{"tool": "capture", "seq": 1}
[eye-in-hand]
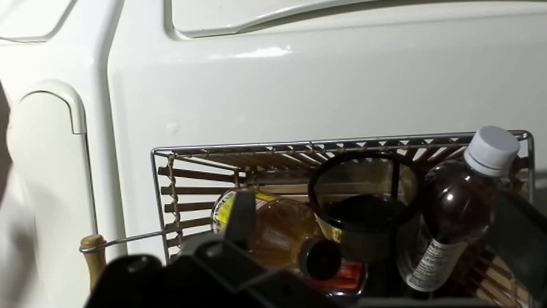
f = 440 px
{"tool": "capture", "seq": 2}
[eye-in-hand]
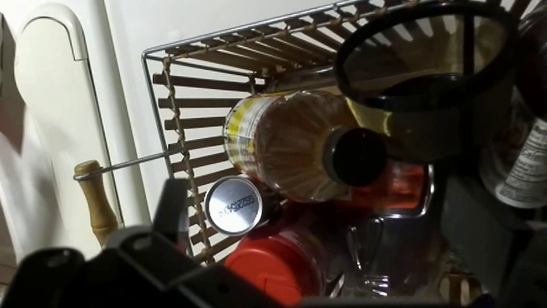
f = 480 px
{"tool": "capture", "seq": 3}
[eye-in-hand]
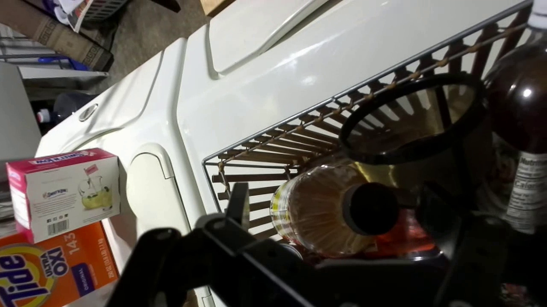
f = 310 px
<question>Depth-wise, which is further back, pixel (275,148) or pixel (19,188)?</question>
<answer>pixel (19,188)</answer>
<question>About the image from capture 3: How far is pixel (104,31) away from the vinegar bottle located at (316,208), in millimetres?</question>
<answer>2235mm</answer>
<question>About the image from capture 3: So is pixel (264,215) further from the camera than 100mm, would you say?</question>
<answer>yes</answer>
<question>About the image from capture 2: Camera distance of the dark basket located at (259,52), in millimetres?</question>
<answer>374mm</answer>
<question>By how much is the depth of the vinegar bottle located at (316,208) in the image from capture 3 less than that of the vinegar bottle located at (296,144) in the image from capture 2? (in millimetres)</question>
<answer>56mm</answer>
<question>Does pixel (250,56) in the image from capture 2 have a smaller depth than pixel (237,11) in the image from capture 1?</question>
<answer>yes</answer>
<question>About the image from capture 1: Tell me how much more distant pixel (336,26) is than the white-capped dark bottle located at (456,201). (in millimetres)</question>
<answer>149mm</answer>
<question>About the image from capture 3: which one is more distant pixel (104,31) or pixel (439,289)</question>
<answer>pixel (104,31)</answer>
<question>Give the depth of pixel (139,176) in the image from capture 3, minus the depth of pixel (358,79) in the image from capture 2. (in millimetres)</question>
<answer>257mm</answer>
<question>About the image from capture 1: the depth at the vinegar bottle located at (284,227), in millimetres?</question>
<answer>346mm</answer>
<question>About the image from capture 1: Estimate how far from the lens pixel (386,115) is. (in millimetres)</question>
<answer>439mm</answer>
